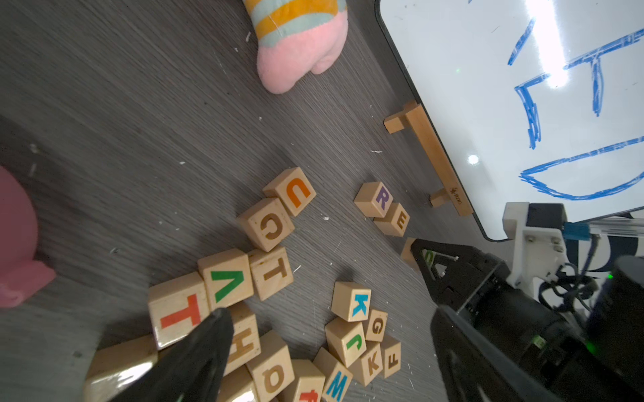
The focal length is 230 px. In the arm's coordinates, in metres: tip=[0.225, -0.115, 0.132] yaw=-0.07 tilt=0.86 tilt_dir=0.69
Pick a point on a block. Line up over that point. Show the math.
Block: pixel (177, 303)
Where the gripper would land: (249, 276)
Offset right in the picture: about -0.044 m
Offset up in the picture: about -0.008 m
Picture right, in the arm's axes = (cos(yaw), sin(yaw)) = (cos(-0.07), sin(-0.07)) = (0.998, -0.070)
Picture up, in the arm's axes = (-sin(yaw), cos(yaw)) = (0.070, 0.998)
Move = offset right * picture right + offset up * picture up = -0.044 * (0.998, -0.070) + (-0.008) * (0.070, 0.998) = (-0.044, -0.005) m
New position = tip + move = (0.225, -0.115) + (-0.044, -0.005) = (0.181, -0.120) m
Distance to move = sqrt((-0.044)^2 + (-0.005)^2) = 0.044 m
Lined up to begin with (within 0.02 m)? 0.044 >= 0.02, so no
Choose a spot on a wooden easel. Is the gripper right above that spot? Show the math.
Wooden easel: pixel (412, 118)
Where the gripper would land: (249, 276)
Offset right in the picture: about 0.184 m
Offset up in the picture: about 0.148 m
Picture right, in the arm's axes = (cos(yaw), sin(yaw)) = (cos(-0.07), sin(-0.07)) = (0.998, -0.070)
Picture up, in the arm's axes = (-sin(yaw), cos(yaw)) = (0.070, 0.998)
Move = offset right * picture right + offset up * picture up = 0.184 * (0.998, -0.070) + 0.148 * (0.070, 0.998) = (0.194, 0.135) m
New position = tip + move = (0.225, -0.115) + (0.194, 0.135) = (0.419, 0.020) m
Distance to move = sqrt(0.194^2 + 0.135^2) = 0.236 m
Lined up (within 0.02 m)? 0.236 >= 0.02, so no
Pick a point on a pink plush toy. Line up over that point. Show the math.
Pink plush toy: pixel (300, 28)
Where the gripper would land: (249, 276)
Offset right in the picture: about 0.019 m
Offset up in the picture: about 0.164 m
Picture right, in the arm's axes = (cos(yaw), sin(yaw)) = (cos(-0.07), sin(-0.07)) = (0.998, -0.070)
Picture up, in the arm's axes = (-sin(yaw), cos(yaw)) = (0.070, 0.998)
Move = offset right * picture right + offset up * picture up = 0.019 * (0.998, -0.070) + 0.164 * (0.070, 0.998) = (0.030, 0.162) m
New position = tip + move = (0.225, -0.115) + (0.030, 0.162) = (0.255, 0.047) m
Distance to move = sqrt(0.030^2 + 0.162^2) = 0.165 m
Lined up to begin with (within 0.02 m)? 0.165 >= 0.02, so no
